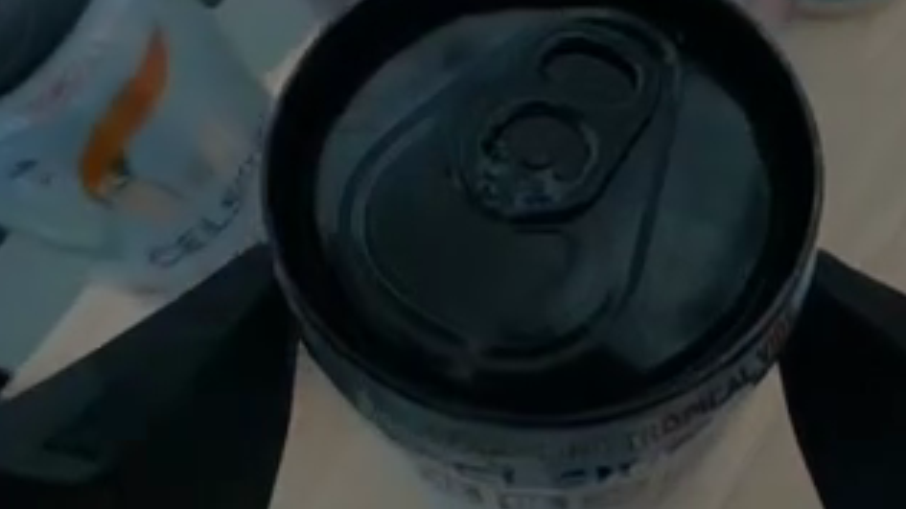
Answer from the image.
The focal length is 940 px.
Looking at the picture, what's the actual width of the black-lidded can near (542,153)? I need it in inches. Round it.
2 inches
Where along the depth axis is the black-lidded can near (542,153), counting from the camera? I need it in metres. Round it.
0.09 metres
